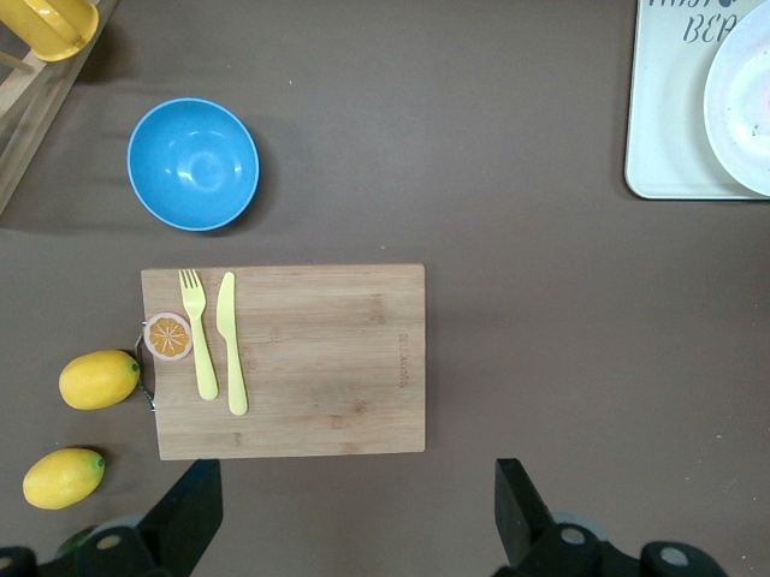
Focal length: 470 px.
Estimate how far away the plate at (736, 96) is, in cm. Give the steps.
Real size: about 17.5 cm
Opposite edges: (736, 25), (736, 179)
Apparent size = 179 - 25 = 154 px
Distance from the camera = focal length * real size / apparent size = 470 * 17.5 / 154 = 53.4 cm
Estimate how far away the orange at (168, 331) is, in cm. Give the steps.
Real size: about 5.6 cm
Opposite edges: (168, 313), (168, 360)
Apparent size = 360 - 313 = 47 px
Distance from the camera = focal length * real size / apparent size = 470 * 5.6 / 47 = 56.0 cm
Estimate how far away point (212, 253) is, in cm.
55.1
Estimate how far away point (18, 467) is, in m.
0.579
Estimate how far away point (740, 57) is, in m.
0.546
